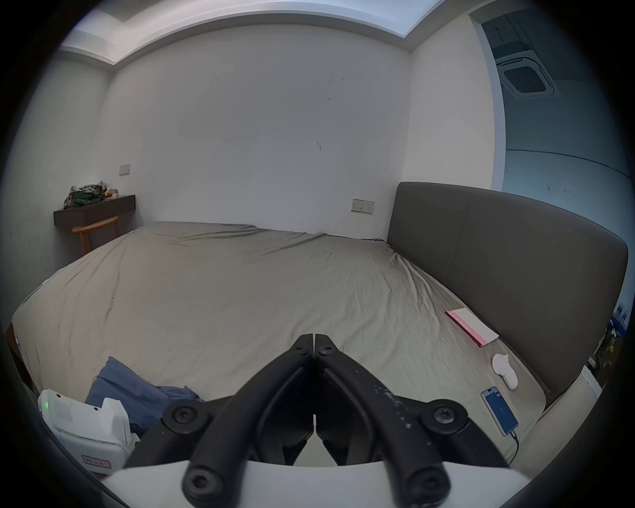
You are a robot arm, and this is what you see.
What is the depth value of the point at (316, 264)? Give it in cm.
87.0 cm.
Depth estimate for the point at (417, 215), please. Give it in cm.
104.8 cm.
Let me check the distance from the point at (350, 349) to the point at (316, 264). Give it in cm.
49.7 cm.
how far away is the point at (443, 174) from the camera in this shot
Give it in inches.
34.4 in.
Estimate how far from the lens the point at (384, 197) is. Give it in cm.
136.6 cm.
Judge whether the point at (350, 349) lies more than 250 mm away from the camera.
Yes.
